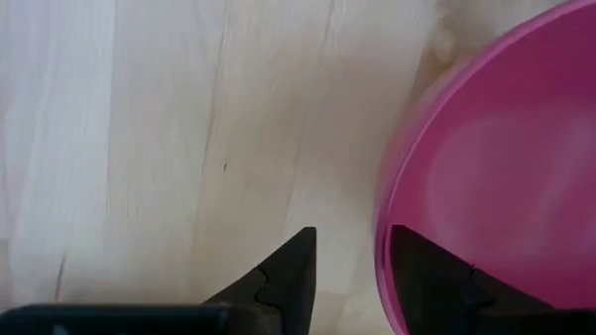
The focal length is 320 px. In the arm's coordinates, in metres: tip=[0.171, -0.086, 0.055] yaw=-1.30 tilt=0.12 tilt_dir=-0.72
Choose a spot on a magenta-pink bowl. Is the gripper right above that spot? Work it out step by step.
Magenta-pink bowl: at (508, 177)
Where the gripper would land: (325, 178)
Error right in the image ~ 0.091 m
Error up in the image ~ 0.005 m
Image right, in the arm's axes = (cos(yaw), sin(yaw)) = (cos(-1.30), sin(-1.30)) = (0.267, -0.964)
Image up, in the arm's axes = (-sin(yaw), cos(yaw)) = (0.964, 0.267)
Move = error right * image right + error up * image up = 0.091 * (0.267, -0.964) + 0.005 * (0.964, 0.267) = (0.029, -0.086) m
Target = tip + move = (0.171, -0.086) + (0.029, -0.086) = (0.200, -0.172) m
Length of the move = sqrt(0.029**2 + (-0.086)**2) = 0.091 m
Lined up (within 0.02 m)? 0.091 >= 0.02, so no
